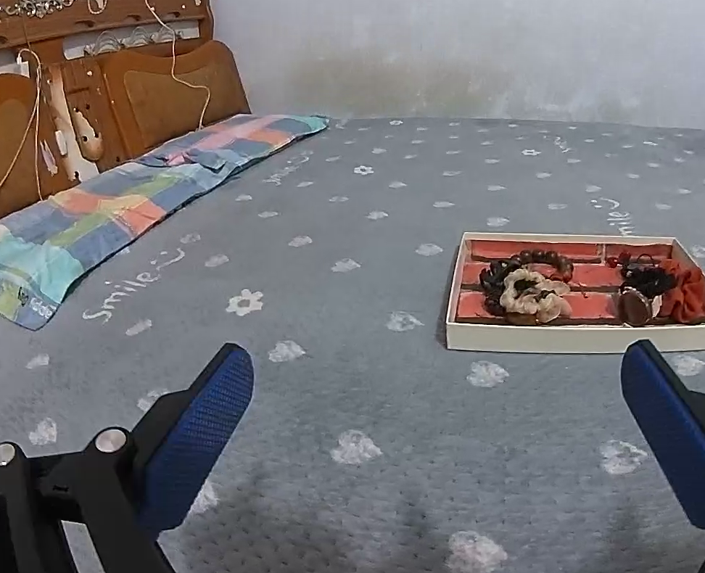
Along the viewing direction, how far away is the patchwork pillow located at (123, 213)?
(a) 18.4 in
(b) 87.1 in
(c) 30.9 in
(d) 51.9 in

(c) 30.9 in

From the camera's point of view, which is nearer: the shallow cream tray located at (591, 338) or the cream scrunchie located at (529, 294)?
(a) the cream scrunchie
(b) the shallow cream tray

(b) the shallow cream tray

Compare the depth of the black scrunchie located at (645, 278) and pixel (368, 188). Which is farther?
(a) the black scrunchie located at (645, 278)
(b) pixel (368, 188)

(b) pixel (368, 188)

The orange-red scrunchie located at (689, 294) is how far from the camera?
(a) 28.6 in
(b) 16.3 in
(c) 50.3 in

(b) 16.3 in

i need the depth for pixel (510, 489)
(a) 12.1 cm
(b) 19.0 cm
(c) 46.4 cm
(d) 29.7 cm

(d) 29.7 cm

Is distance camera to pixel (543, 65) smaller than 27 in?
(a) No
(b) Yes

(a) No

